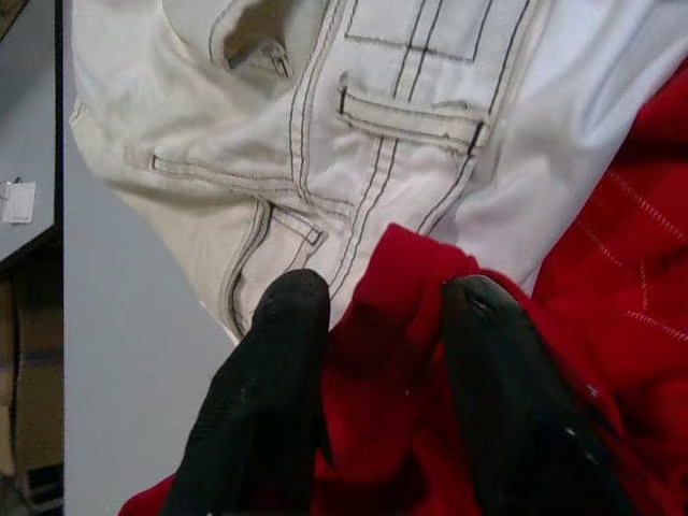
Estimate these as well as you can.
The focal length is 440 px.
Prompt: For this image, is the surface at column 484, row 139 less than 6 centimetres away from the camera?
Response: no

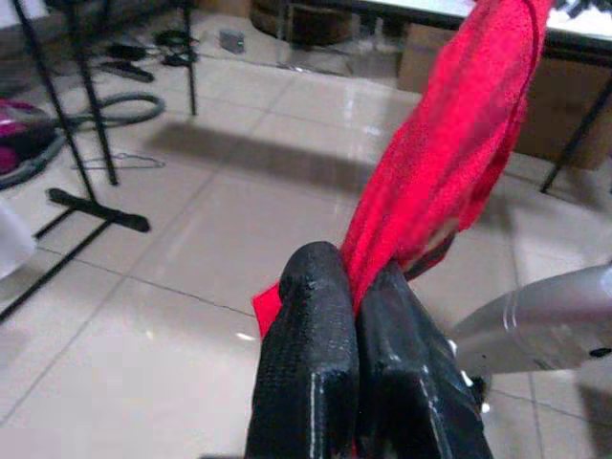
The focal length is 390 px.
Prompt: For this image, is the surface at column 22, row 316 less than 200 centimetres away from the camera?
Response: yes

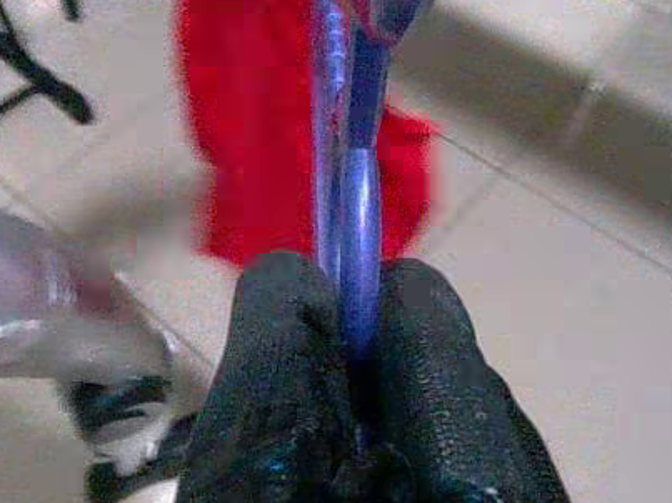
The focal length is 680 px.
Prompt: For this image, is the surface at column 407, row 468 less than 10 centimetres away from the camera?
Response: yes

